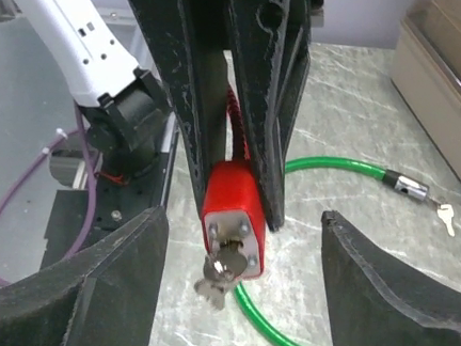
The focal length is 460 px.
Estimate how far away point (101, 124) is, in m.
0.477
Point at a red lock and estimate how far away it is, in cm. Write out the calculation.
Position in the image: (233, 219)
Opposite edges: (203, 225), (264, 215)
Apparent size = √((264 − 203)² + (225 − 215)²) = 62 px
Actual size ≈ 2.2 cm
Distance from the camera = focal length × actual size / apparent size = 460 × 2.2 / 62 = 16.3 cm
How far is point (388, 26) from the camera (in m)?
0.761
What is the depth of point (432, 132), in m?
0.648
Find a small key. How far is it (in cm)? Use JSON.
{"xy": [444, 210], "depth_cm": 59.7}
